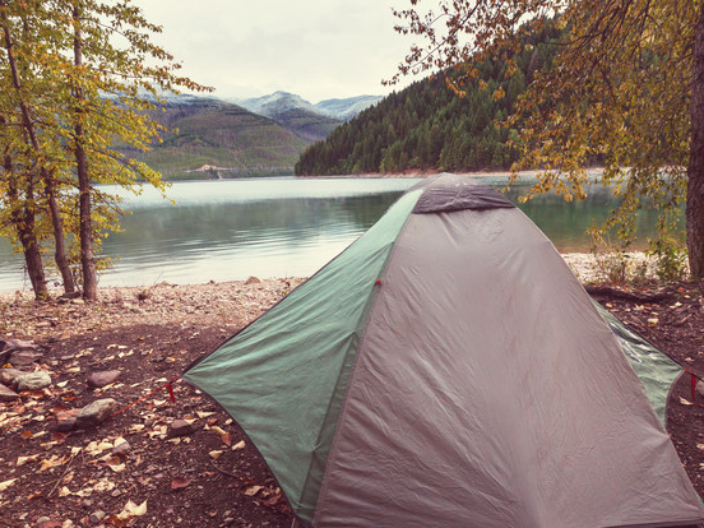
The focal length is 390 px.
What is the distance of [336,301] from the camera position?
11.3ft

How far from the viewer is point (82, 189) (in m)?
8.98

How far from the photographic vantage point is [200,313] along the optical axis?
9.08 meters

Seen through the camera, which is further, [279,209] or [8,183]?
[279,209]

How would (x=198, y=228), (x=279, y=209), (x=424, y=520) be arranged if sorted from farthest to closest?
1. (x=279, y=209)
2. (x=198, y=228)
3. (x=424, y=520)

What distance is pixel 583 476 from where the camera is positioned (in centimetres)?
241

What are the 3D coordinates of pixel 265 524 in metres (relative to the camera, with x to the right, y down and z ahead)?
(-0.60, 1.85, 2.80)

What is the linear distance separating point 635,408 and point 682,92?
6460 millimetres

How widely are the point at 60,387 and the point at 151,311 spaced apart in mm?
4414

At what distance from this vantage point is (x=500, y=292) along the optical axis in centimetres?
308

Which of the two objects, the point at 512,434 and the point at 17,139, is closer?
the point at 512,434

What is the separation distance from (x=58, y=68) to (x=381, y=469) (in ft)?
28.1

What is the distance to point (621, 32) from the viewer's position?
6.64 meters

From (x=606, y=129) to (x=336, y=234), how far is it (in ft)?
78.4

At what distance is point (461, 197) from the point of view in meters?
3.69

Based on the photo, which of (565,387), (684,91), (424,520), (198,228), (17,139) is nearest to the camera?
(424,520)

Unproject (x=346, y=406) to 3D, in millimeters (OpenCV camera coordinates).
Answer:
(-33, 951, 2616)

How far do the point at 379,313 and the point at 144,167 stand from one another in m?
8.34

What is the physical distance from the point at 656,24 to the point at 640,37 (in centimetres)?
27

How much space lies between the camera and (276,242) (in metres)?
28.0

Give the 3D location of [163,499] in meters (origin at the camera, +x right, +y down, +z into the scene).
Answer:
(-1.46, 1.84, 3.11)

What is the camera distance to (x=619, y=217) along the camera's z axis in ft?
24.8

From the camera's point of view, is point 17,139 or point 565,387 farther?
point 17,139
